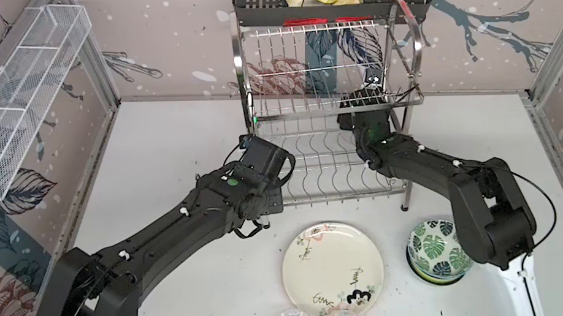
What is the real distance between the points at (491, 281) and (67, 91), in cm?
99.3
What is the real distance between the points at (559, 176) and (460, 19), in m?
0.45
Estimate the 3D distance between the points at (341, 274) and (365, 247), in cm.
7.3
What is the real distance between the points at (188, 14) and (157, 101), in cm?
29.1
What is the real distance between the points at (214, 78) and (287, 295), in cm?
64.2
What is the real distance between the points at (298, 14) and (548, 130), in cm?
78.7
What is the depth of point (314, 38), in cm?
114.8
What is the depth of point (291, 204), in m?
0.92
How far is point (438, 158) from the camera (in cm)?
70.9
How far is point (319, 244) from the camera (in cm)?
91.6
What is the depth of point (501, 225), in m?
0.61
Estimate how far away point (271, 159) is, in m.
0.70
